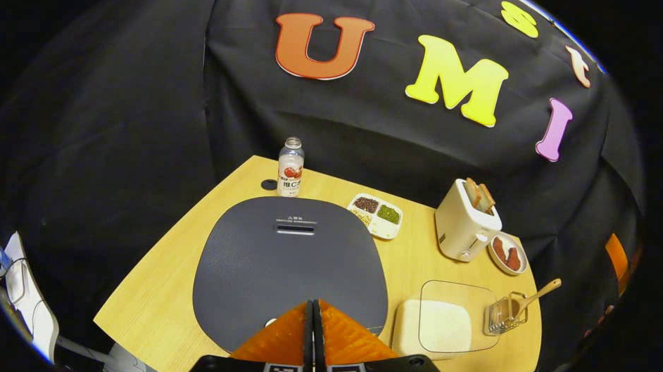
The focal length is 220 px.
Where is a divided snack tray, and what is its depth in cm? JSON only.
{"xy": [382, 228], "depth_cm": 54.5}
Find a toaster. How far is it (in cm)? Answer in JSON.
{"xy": [466, 226], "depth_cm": 44.1}
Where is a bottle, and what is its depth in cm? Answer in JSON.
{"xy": [291, 155], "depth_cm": 49.2}
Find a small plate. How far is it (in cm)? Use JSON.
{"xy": [507, 240], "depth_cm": 57.3}
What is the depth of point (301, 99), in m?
0.639
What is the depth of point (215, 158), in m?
0.840
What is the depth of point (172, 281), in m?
0.353
